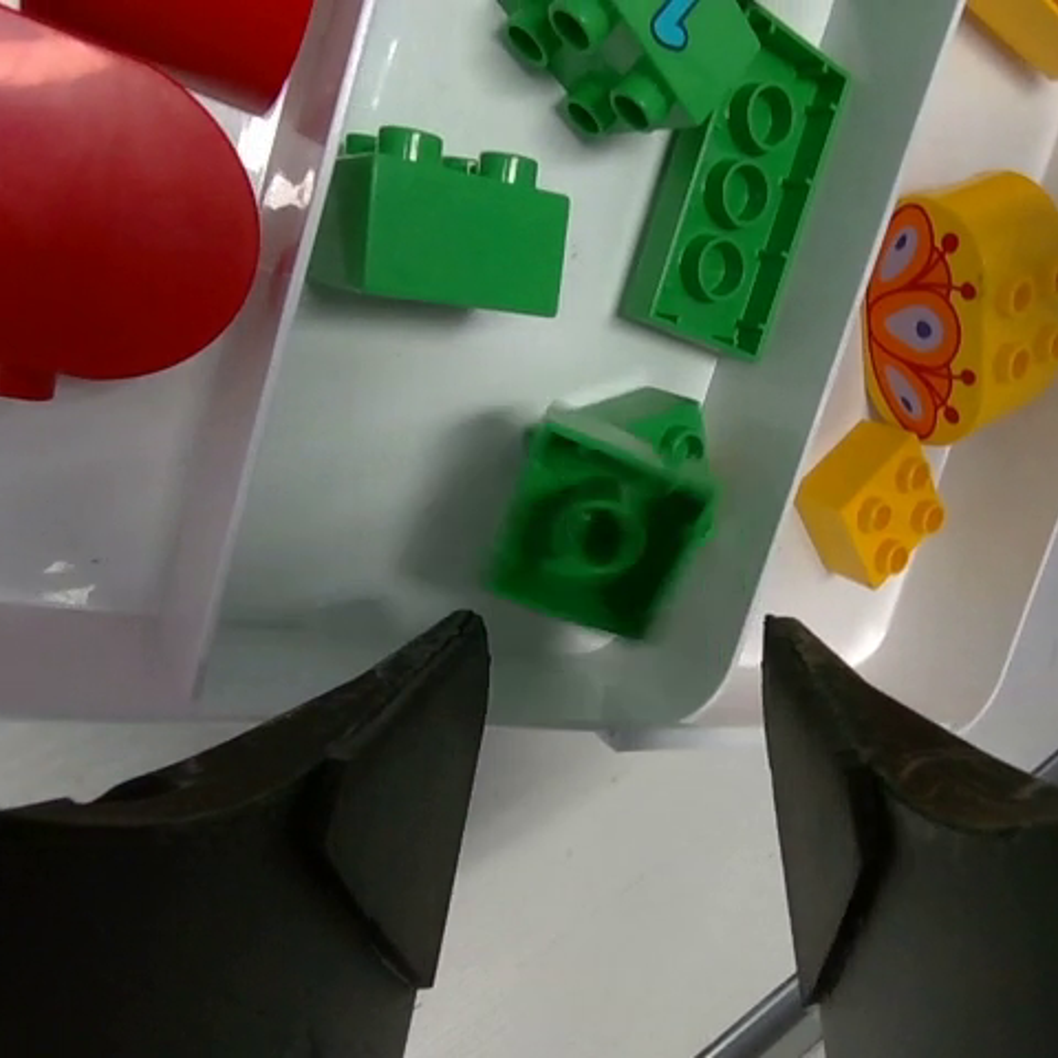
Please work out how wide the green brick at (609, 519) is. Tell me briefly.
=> About 38mm.
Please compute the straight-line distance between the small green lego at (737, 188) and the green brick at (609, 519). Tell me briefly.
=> About 76mm.
